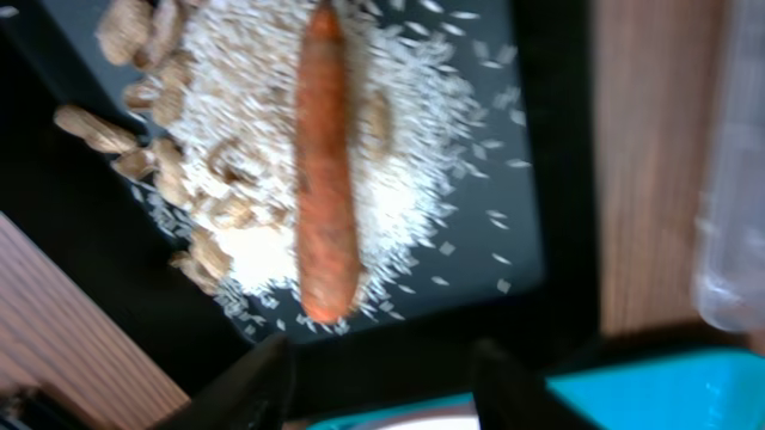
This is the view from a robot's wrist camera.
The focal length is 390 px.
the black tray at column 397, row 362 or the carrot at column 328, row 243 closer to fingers carrot
